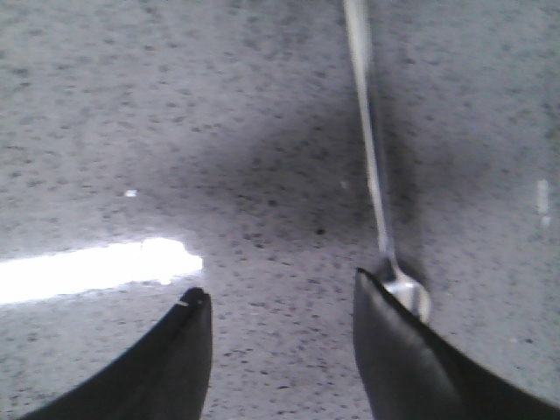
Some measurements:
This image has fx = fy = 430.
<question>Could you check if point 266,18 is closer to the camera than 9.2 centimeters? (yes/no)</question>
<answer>No</answer>
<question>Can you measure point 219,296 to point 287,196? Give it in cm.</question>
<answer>5.7 centimeters</answer>
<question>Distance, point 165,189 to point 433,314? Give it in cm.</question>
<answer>14.5 centimeters</answer>
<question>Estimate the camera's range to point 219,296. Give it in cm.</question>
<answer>20.2 centimeters</answer>
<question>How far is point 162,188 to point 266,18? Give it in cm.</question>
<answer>8.7 centimeters</answer>
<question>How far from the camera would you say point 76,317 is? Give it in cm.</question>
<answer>19.6 centimeters</answer>
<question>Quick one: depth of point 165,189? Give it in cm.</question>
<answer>19.3 centimeters</answer>
